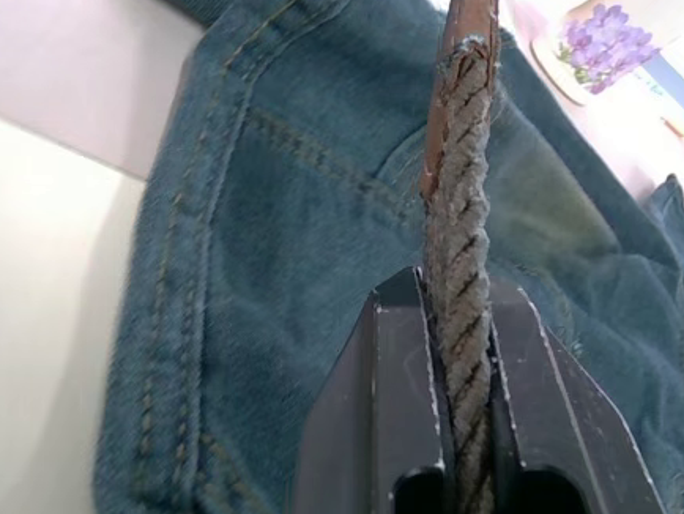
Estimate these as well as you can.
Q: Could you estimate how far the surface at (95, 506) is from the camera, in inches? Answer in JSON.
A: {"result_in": 4}
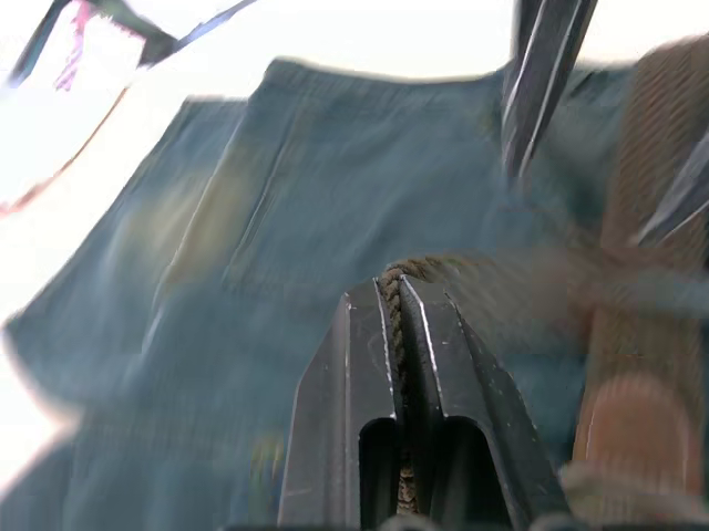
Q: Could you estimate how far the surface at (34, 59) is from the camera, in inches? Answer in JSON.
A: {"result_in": 26}
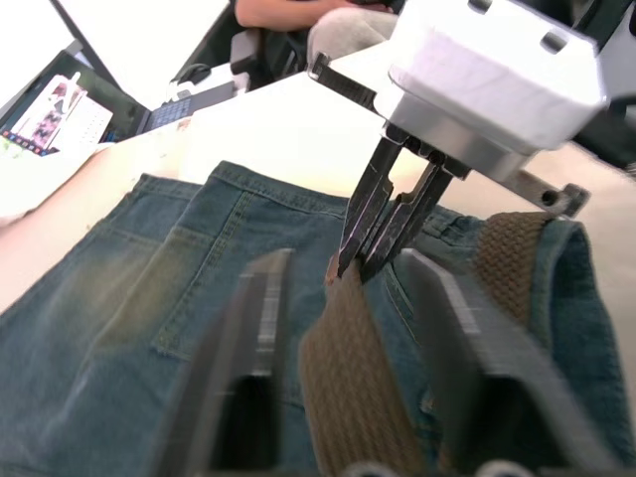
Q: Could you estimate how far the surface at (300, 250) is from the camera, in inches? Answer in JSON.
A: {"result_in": 12}
